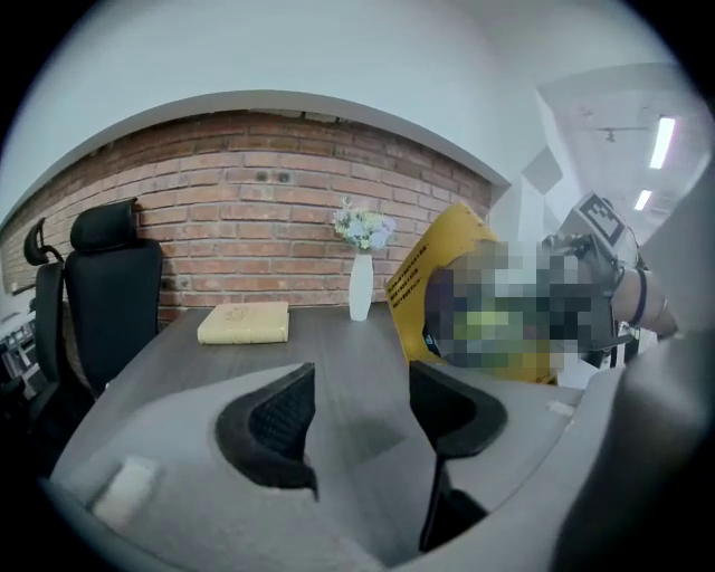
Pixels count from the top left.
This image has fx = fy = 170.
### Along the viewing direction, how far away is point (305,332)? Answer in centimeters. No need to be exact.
45 cm

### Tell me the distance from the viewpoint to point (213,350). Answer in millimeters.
306 mm

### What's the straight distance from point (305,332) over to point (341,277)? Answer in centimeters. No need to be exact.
25 cm

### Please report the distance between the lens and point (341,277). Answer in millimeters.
626 mm

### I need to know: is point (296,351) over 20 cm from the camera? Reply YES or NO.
YES

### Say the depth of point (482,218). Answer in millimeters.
807 mm

